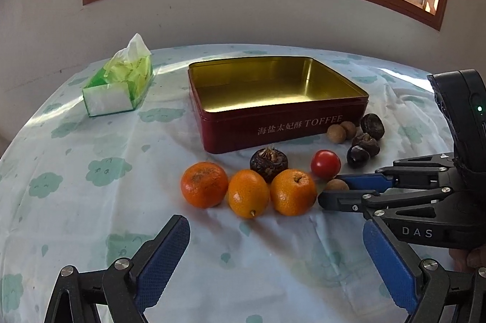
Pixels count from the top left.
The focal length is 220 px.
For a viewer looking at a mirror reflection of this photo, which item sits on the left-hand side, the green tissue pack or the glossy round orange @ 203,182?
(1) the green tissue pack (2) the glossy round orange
(2) the glossy round orange
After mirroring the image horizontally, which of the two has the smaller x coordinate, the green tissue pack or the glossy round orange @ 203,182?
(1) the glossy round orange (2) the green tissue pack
(1) the glossy round orange
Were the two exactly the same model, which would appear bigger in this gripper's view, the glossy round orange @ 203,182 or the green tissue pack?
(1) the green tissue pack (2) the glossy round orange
(2) the glossy round orange
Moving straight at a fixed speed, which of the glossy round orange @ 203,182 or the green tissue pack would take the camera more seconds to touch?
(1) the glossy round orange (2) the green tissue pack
(2) the green tissue pack
